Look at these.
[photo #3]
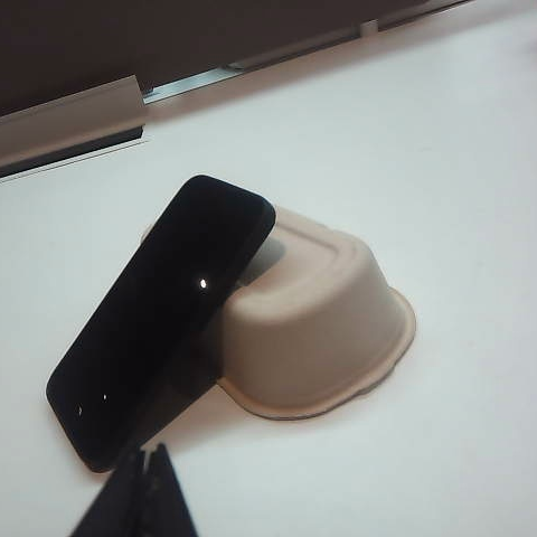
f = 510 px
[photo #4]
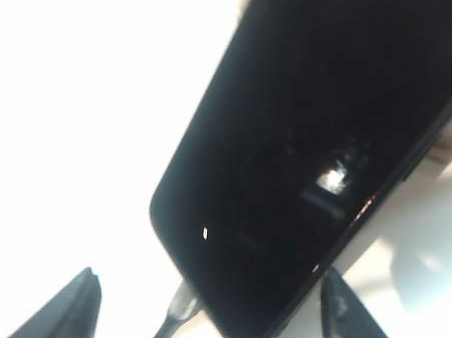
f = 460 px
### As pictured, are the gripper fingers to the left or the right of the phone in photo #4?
left

